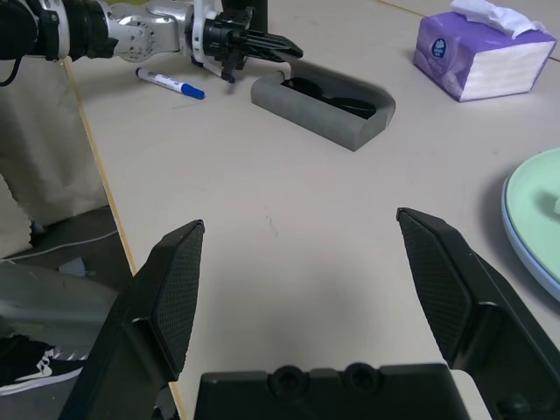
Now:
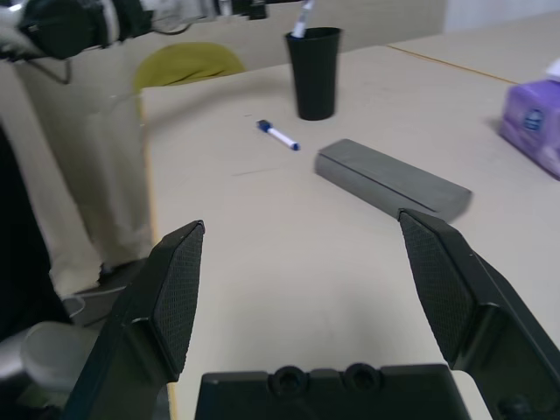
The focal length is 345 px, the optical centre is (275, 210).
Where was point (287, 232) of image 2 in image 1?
[230, 156]
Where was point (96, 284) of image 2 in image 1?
[28, 246]
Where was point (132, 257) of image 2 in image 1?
[66, 214]
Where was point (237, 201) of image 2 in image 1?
[179, 132]
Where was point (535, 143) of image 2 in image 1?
[441, 70]
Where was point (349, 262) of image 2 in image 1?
[287, 177]
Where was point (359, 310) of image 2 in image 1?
[297, 213]
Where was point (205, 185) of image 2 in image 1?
[143, 119]
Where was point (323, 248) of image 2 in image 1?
[263, 167]
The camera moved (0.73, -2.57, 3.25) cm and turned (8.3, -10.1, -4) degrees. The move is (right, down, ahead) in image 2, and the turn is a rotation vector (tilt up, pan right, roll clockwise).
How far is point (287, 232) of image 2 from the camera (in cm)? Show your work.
In image 1: (230, 156)
Lens distortion: small
Without the rotation = (230, 156) rotated by (-8.3, 10.1, 4) degrees = (293, 206)
Parallax in y = 206 - 232 = -26 px
Pixels from centre = 206 - 210 = -4 px
Depth = (focal length × move down - pixels from centre × move ahead) / parallax = (345 × (-2.57) - (-4) × 3.25) / (-26) = (-886.65 - (-13)) / (-26) = -873.65 / (-26) = 33.6 cm
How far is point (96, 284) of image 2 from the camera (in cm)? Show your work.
In image 1: (28, 246)
Lens distortion: small
Without the rotation = (28, 246) rotated by (-8.3, 10.1, 4) degrees = (103, 277)
Parallax in x = 103 - 96 = 7 px, too small to triangulate
Depth by eye ≈ 132.4 cm
